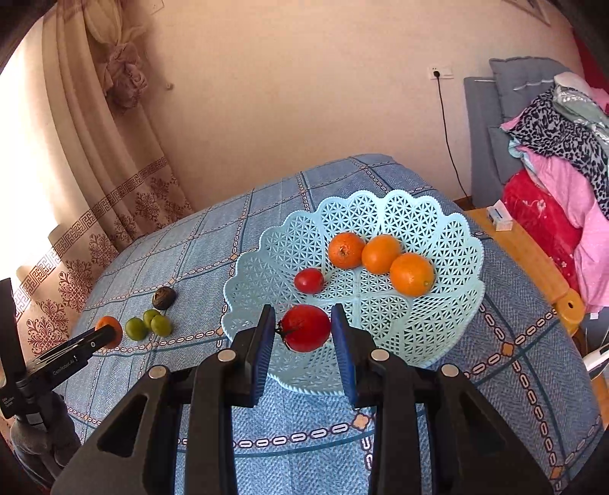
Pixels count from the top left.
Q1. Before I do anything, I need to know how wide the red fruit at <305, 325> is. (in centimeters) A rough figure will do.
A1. 3

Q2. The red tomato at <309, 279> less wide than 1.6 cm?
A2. No

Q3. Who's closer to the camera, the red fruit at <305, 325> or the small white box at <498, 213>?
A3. red fruit

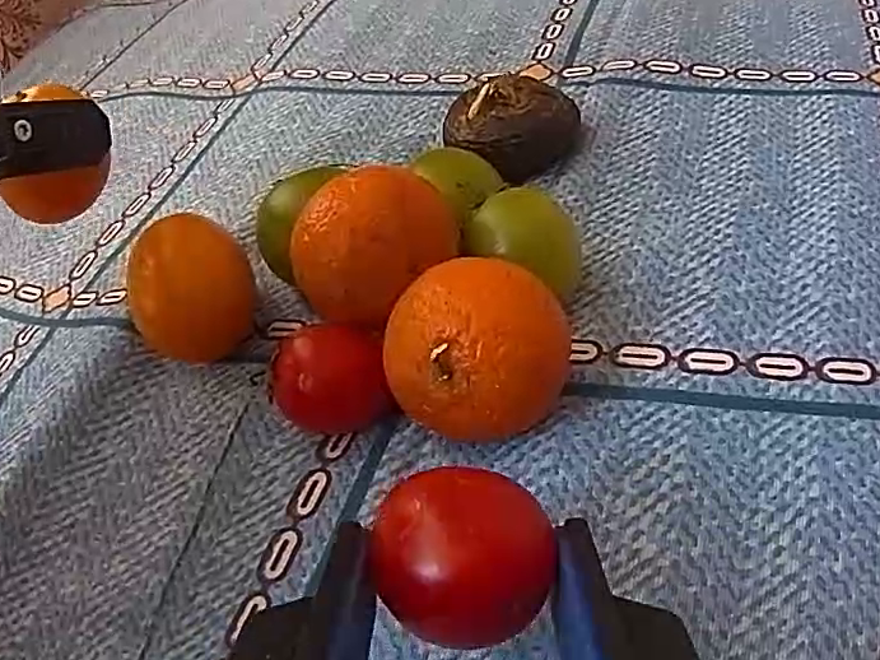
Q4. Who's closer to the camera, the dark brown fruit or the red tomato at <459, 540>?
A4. red tomato

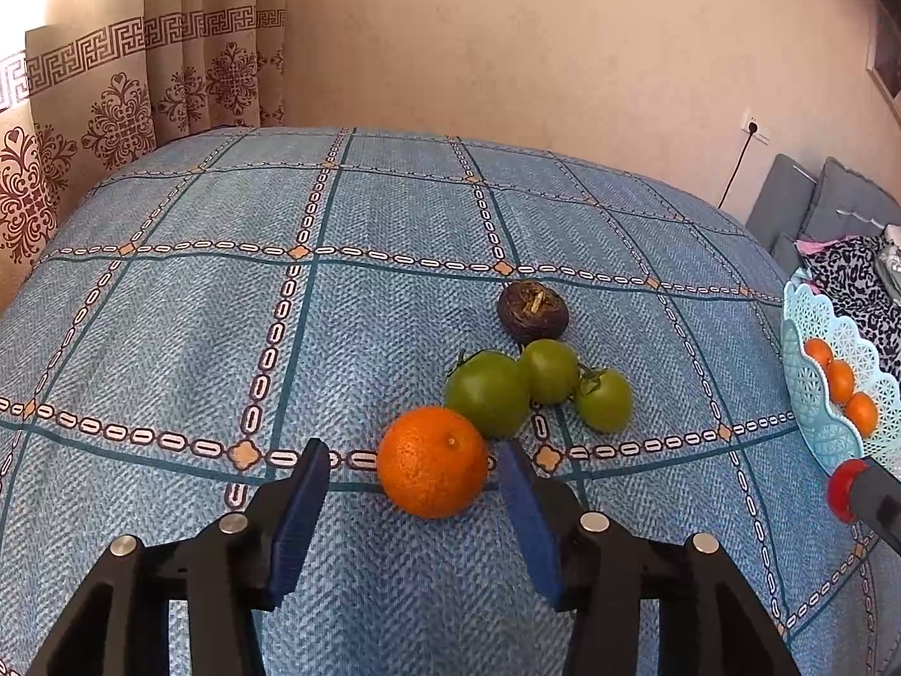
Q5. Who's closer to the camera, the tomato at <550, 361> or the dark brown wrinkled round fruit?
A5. tomato

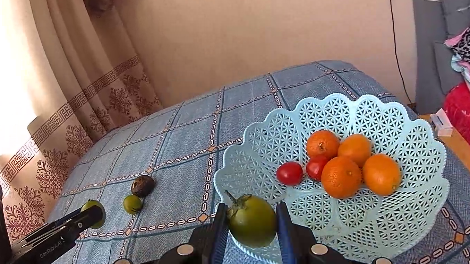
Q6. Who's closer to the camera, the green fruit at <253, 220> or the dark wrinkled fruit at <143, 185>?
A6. green fruit

